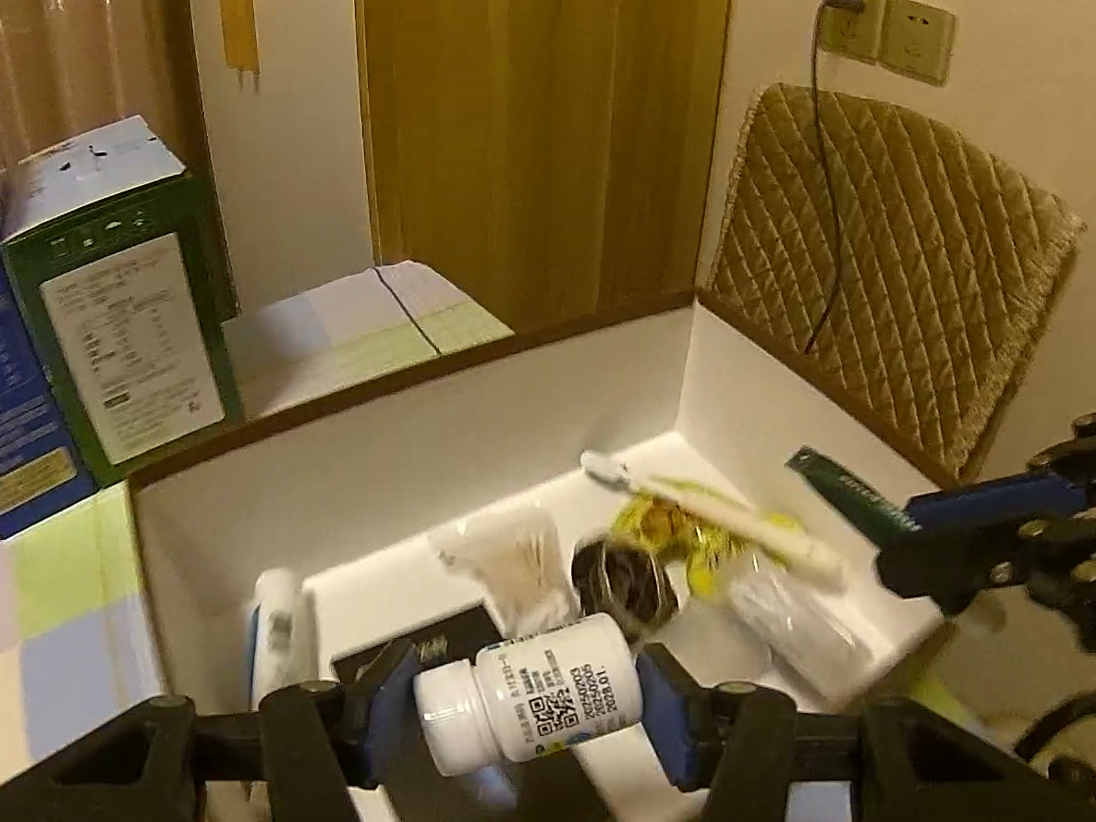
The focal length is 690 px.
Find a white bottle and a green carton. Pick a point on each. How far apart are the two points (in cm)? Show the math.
White bottle: pixel (543, 693), depth: about 13.7 cm
Green carton: pixel (112, 260), depth: about 34.3 cm
Offset across the image: about 31.1 cm
Depth offset = 34.3 - 13.7 = 20.6 cm
Straight-line distance = sqrt(offset across the image^2 + depth offset^2) = sqrt(31.1^2 + 20.6^2) = 37.3 cm
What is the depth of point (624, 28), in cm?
64.2
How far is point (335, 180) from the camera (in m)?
0.666
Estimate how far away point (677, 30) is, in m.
0.682
